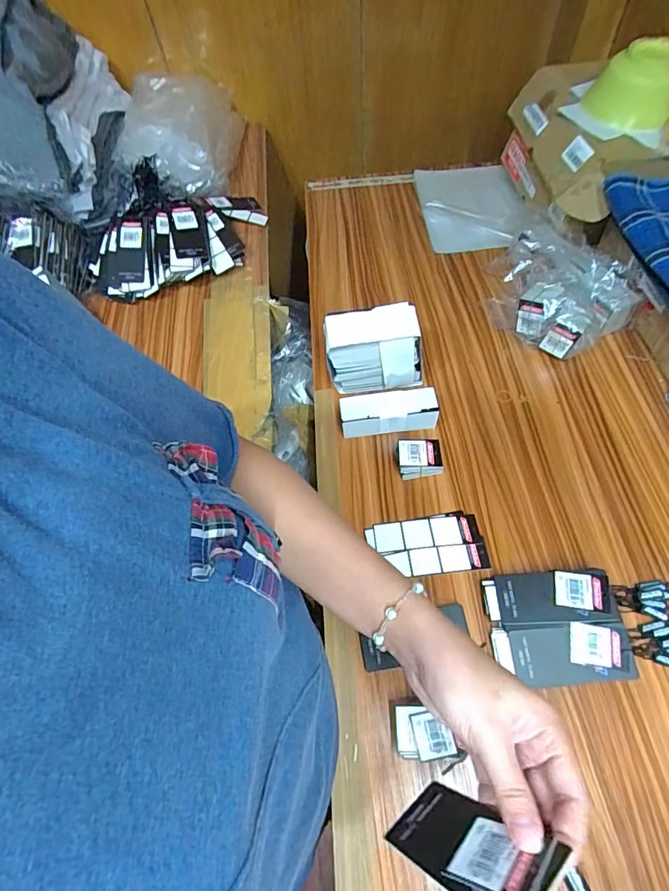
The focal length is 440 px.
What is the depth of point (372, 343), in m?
0.552
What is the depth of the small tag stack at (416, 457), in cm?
54.3
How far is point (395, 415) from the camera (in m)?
0.551
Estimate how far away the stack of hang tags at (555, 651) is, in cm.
42.9
